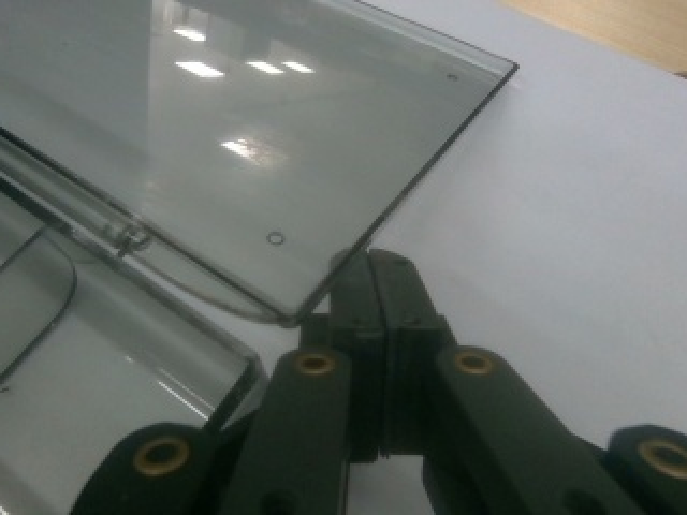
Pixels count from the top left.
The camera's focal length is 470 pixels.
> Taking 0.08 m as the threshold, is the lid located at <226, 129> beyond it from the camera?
Yes
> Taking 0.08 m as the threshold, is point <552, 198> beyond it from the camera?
Yes
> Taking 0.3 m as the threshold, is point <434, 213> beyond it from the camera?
No
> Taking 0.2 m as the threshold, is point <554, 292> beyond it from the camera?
No
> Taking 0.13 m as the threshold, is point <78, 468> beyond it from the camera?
No
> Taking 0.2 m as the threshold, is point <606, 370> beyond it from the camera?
No
